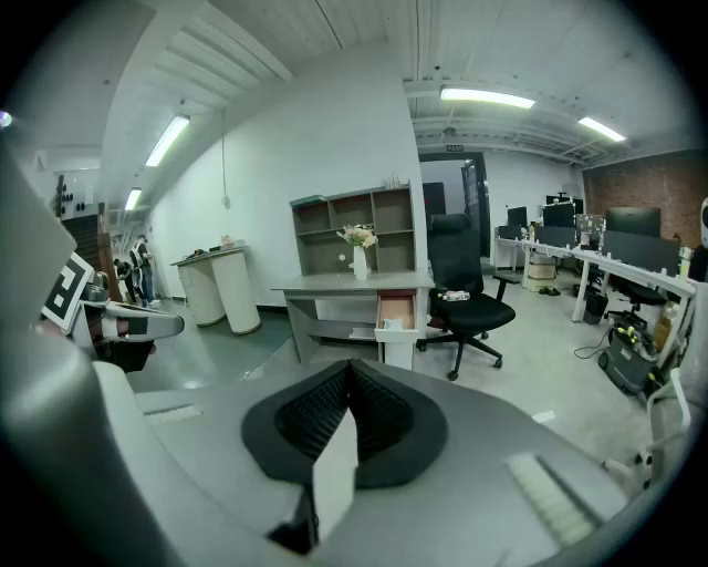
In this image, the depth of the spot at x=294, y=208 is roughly 1.2 metres.
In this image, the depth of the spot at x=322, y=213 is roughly 1.3 metres.
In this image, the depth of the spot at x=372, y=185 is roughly 1.1 metres.
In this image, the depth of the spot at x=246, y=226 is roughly 1.5 metres.
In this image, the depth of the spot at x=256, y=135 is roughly 1.2 metres.
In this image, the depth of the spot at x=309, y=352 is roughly 1.3 metres.
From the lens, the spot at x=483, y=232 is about 3.0 metres away.
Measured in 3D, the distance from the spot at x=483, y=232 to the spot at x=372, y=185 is 3.3 metres.
